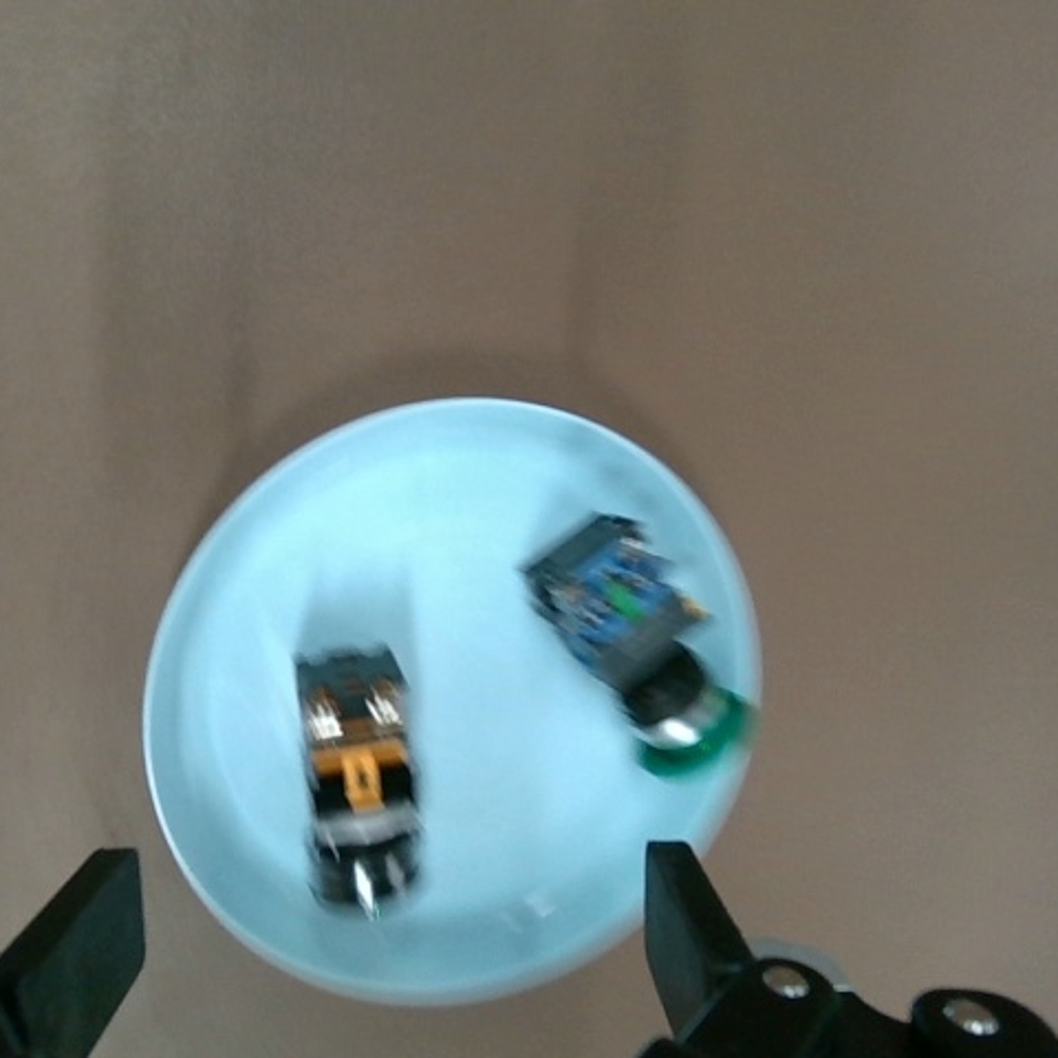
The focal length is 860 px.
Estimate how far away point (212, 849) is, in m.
0.249
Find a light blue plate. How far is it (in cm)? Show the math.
Pixel: (389, 534)
Edges: (237, 936), (658, 464)
Span in pixels = √((658 − 237)² + (936 − 464)²) = 632 px
True span ≈ 18.6 cm
Distance from the camera = focal length × true span / span in pixels = 860 × 18.6 / 632 = 25.3 cm
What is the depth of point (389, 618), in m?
0.257
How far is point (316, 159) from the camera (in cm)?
23.3
